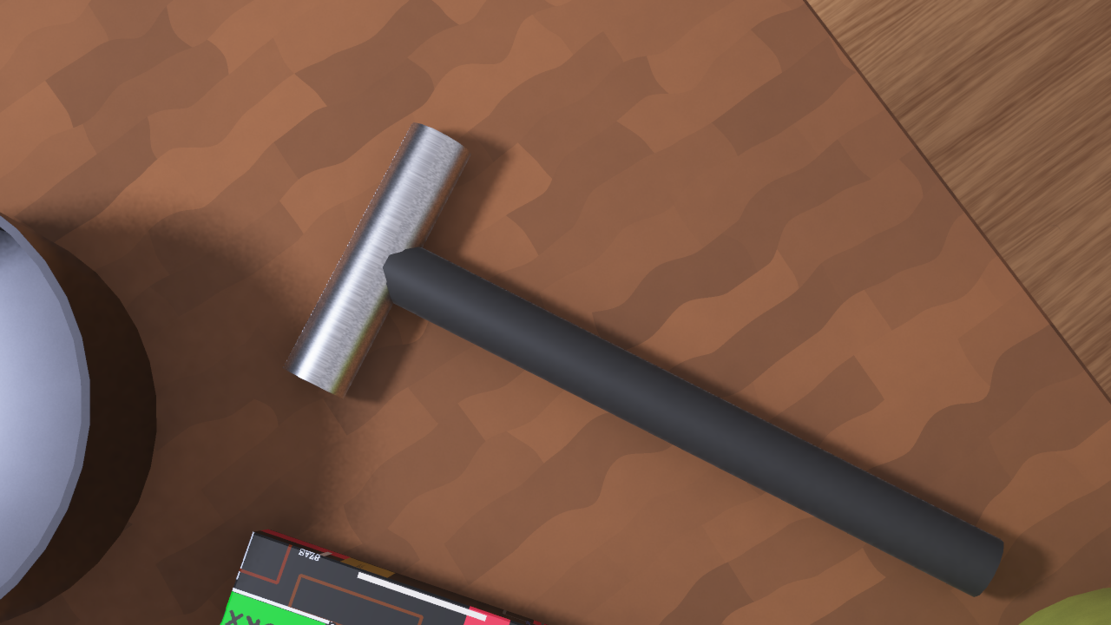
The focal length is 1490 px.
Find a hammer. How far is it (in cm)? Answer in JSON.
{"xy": [600, 372], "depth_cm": 57.4}
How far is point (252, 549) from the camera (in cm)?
55.9
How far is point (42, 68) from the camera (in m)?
0.612
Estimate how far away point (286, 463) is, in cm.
59.5
